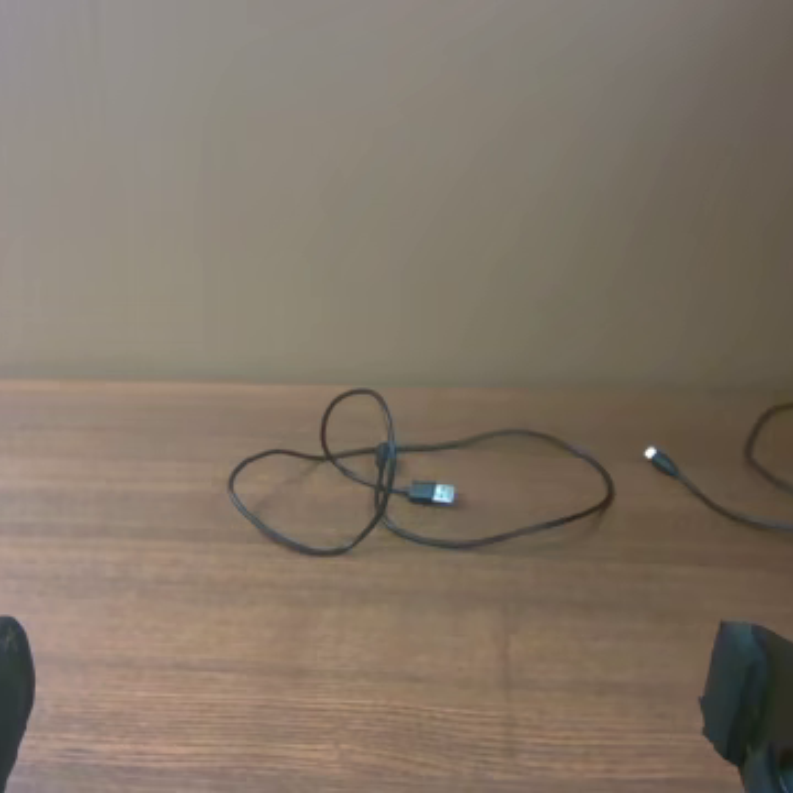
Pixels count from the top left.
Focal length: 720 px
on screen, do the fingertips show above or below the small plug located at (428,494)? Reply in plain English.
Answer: In the 2D image, the fingertips are below the small plug located at (428,494).
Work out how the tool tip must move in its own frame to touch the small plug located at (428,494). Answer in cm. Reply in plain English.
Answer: The hand-frame displacement from the fingertips to the small plug located at (428,494) is 2.9 centimeters to the right, 18.2 centimeters down and 32.8 centimeters forward.
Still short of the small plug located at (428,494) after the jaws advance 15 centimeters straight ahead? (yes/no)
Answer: yes
